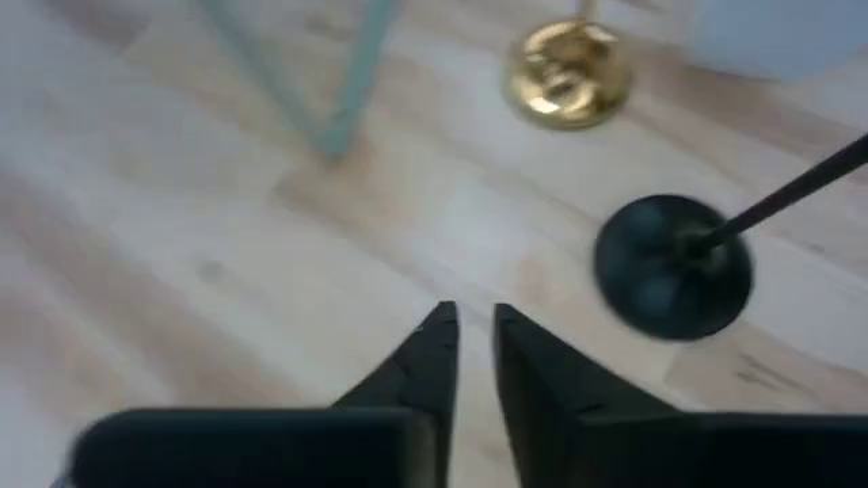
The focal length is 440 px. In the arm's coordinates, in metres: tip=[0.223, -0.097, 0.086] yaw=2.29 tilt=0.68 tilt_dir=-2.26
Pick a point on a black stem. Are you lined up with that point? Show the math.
Black stem: at (742, 221)
Where the gripper would land if lowered straight down: (484, 350)
Offset right in the image ≈ 0.088 m
Offset up in the image ≈ 0.036 m
Image right, in the arm's axes = (cos(yaw), sin(yaw)) = (cos(2.29), sin(2.29)) = (-0.659, 0.752)
Image up, in the arm's axes = (-sin(yaw), cos(yaw)) = (-0.752, -0.659)
Move = offset right × image right + offset up × image up = 0.088 × (-0.659, 0.752) + 0.036 × (-0.752, -0.659) = (-0.085, 0.042) m
Goal = tip + move = (0.223, -0.097) + (-0.085, 0.042) = (0.138, -0.055) m
Distance to move = √((-0.085)² + 0.042²) = 0.095 m
Lined up (within 0.02 m)? 0.095 ≥ 0.02, so no
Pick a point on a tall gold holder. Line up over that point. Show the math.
Tall gold holder: at (567, 69)
Where the gripper would land if lowered straight down: (484, 350)
Offset right in the image ≈ 0.047 m
Offset up in the image ≈ 0.141 m
Image right, in the arm's axes = (cos(yaw), sin(yaw)) = (cos(2.29), sin(2.29)) = (-0.659, 0.752)
Image up, in the arm's axes = (-sin(yaw), cos(yaw)) = (-0.752, -0.659)
Move = offset right × image right + offset up × image up = 0.047 × (-0.659, 0.752) + 0.141 × (-0.752, -0.659) = (-0.137, -0.058) m
Goal = tip + move = (0.223, -0.097) + (-0.137, -0.058) = (0.086, -0.155) m
Distance to move = √((-0.137)² + (-0.058)²) = 0.149 m
Lined up before the move (within 0.02 m)? 0.149 ≥ 0.02, so no
